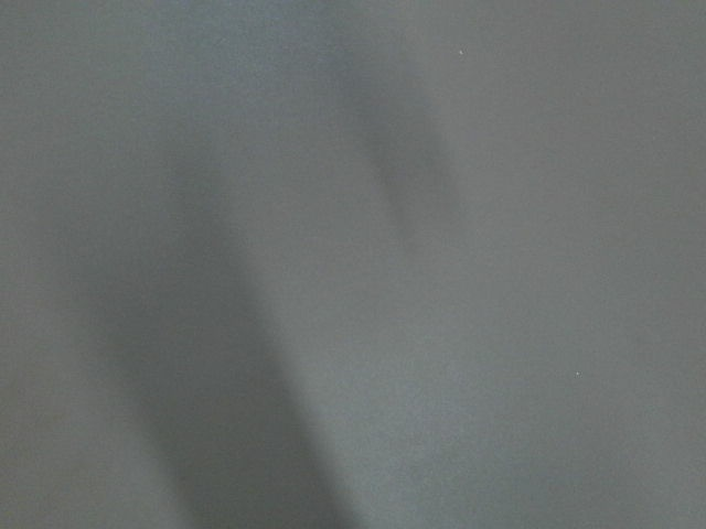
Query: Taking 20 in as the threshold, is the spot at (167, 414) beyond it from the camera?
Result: No
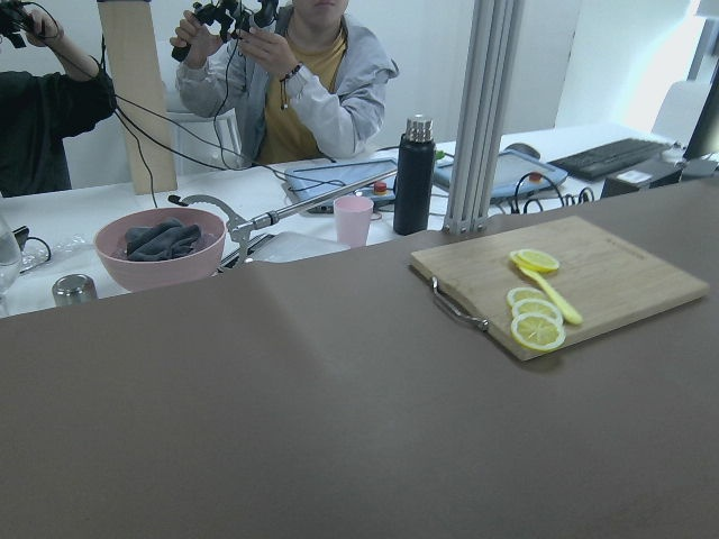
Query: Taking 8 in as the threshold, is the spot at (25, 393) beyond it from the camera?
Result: Yes
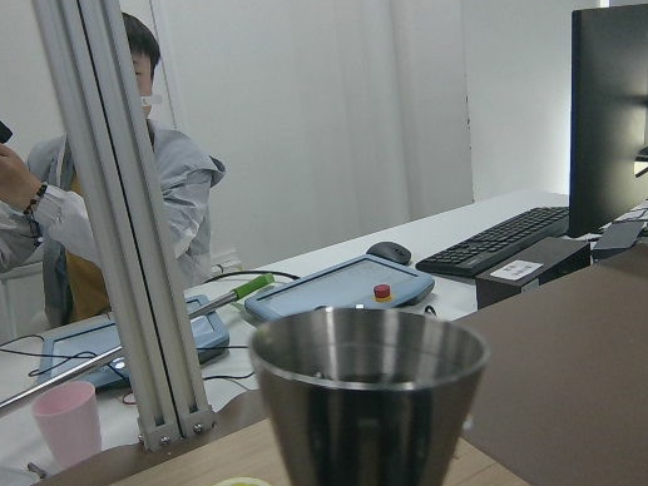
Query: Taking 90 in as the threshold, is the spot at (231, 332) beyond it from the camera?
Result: No
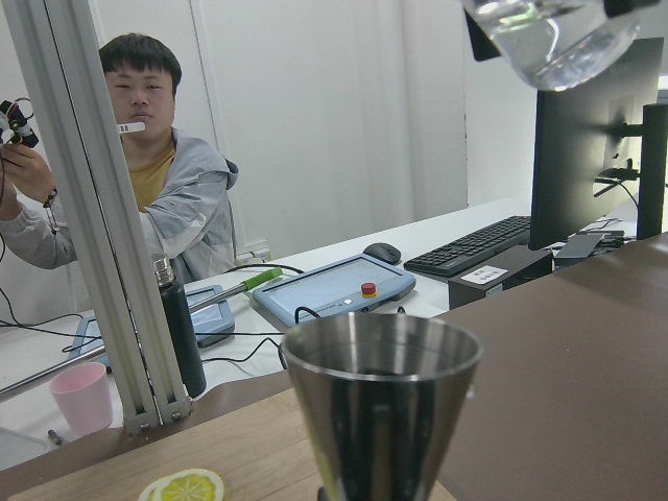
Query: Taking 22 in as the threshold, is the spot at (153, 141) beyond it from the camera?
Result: Yes
